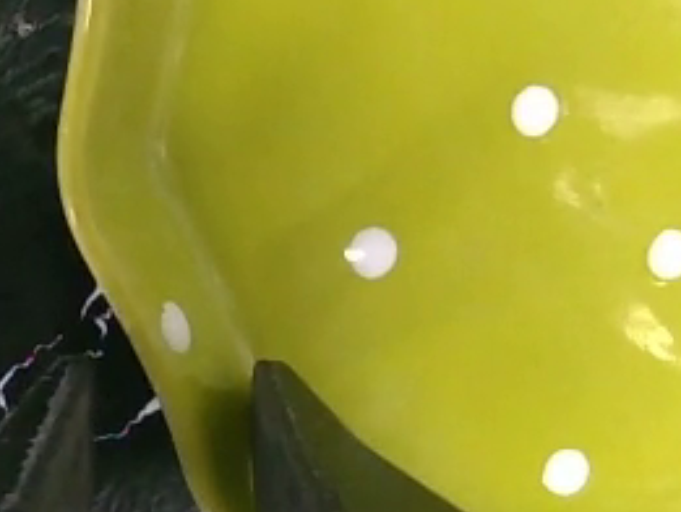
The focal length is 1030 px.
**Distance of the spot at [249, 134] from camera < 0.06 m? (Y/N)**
N

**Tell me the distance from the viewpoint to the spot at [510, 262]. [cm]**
16.4 cm

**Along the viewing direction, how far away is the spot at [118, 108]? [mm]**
140 mm

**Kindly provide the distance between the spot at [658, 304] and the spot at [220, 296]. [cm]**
7.0 cm

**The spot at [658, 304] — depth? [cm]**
17.0 cm

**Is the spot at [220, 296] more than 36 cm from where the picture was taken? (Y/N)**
N

